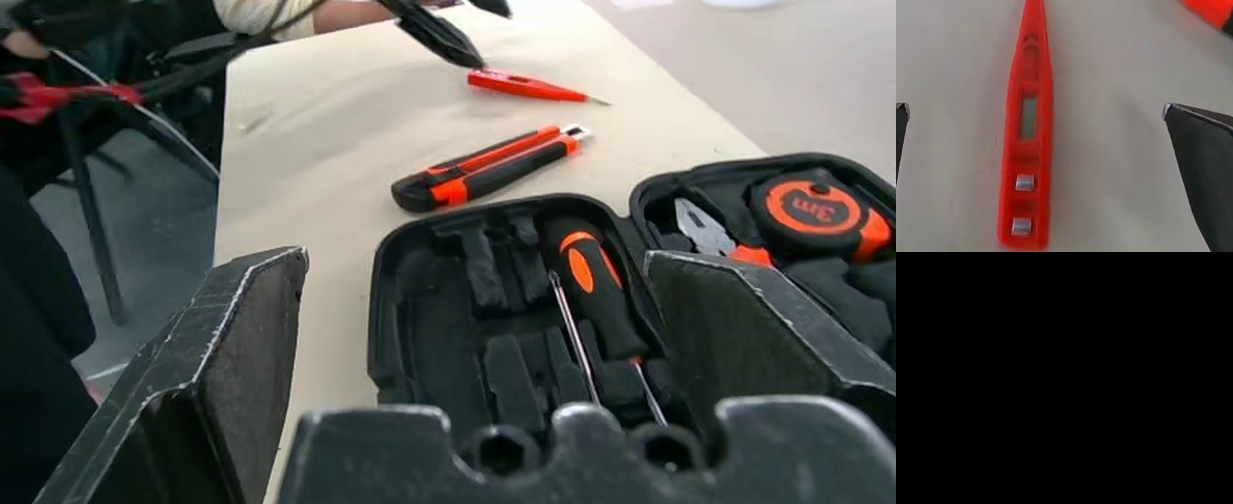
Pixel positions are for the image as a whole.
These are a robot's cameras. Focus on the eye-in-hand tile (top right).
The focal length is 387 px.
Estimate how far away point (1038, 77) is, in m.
0.144
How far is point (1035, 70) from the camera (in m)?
0.146
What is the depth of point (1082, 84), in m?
0.149
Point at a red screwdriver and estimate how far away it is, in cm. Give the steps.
Position in the image: (1026, 154)
Edge pixels: (1005, 102), (1052, 103)
Span in the image = √((1052 - 1005)² + (103 - 102)²) = 47 px
Physical span ≈ 1.7 cm
Depth = focal length · physical span / span in the image = 387 · 1.7 / 47 = 14.0 cm
